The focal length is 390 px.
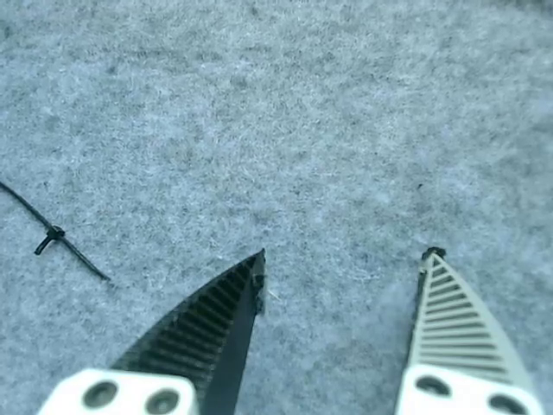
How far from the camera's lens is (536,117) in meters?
0.135

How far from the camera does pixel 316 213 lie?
5.67 inches

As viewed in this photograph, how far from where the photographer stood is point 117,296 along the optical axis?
154mm

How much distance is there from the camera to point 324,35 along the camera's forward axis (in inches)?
6.23

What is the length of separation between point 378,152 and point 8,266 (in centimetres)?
16.1

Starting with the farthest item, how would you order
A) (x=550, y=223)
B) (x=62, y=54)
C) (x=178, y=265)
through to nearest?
(x=62, y=54) → (x=178, y=265) → (x=550, y=223)

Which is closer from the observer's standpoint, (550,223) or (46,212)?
(550,223)

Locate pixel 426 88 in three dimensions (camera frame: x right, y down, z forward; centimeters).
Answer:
(5.6, -4.4, 14.5)

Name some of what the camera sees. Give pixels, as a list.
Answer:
- thin black cable (52, 233)

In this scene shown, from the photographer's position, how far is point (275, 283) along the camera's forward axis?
142mm

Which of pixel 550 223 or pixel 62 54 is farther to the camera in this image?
pixel 62 54

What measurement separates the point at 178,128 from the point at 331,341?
0.104 meters

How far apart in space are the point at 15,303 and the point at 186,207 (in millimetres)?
83

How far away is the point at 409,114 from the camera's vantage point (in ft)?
0.473

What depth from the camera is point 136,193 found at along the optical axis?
0.532ft

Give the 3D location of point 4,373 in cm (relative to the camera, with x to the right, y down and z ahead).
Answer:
(-11.0, 6.8, 15.8)

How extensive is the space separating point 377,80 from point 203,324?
0.109 metres

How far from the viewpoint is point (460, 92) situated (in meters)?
0.142
